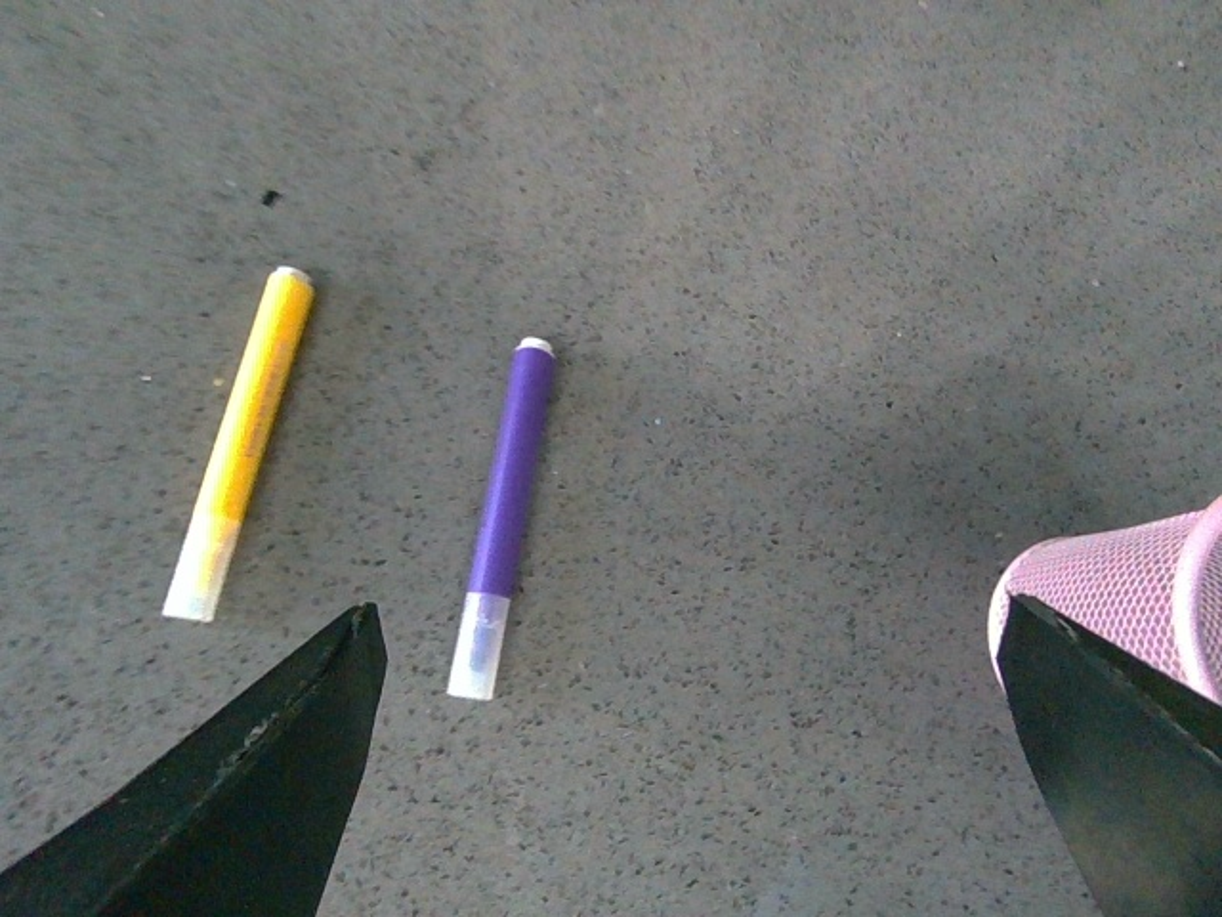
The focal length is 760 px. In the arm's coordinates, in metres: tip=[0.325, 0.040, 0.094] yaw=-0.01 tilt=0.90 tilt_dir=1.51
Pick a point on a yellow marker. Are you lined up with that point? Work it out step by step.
Yellow marker: pixel (260, 381)
Where the gripper would land if it went straight down: (588, 713)
Offset right in the image ≈ -0.123 m
Offset up in the image ≈ 0.110 m
Image right, in the arm's axes = (cos(yaw), sin(yaw)) = (cos(-0.01), sin(-0.01)) = (1.000, -0.010)
Image up, in the arm's axes = (-sin(yaw), cos(yaw)) = (0.010, 1.000)
Move = offset right * image right + offset up * image up = -0.123 * (1.000, -0.010) + 0.110 * (0.010, 1.000) = (-0.122, 0.111) m
Goal = tip + move = (0.325, 0.040) + (-0.122, 0.111) = (0.203, 0.151) m
Distance to move = sqrt((-0.122)^2 + 0.111^2) = 0.165 m
Lined up (within 0.02 m)? 0.165 >= 0.02, so no
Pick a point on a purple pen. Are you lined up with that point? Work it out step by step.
Purple pen: pixel (506, 505)
Where the gripper would land if it went straight down: (588, 713)
Offset right in the image ≈ -0.032 m
Offset up in the image ≈ 0.070 m
Image right, in the arm's axes = (cos(yaw), sin(yaw)) = (cos(-0.01), sin(-0.01)) = (1.000, -0.010)
Image up, in the arm's axes = (-sin(yaw), cos(yaw)) = (0.010, 1.000)
Move = offset right * image right + offset up * image up = -0.032 * (1.000, -0.010) + 0.070 * (0.010, 1.000) = (-0.031, 0.070) m
Goal = tip + move = (0.325, 0.040) + (-0.031, 0.070) = (0.294, 0.110) m
Distance to move = sqrt((-0.031)^2 + 0.070^2) = 0.077 m
Lined up (within 0.02 m)? 0.077 >= 0.02, so no
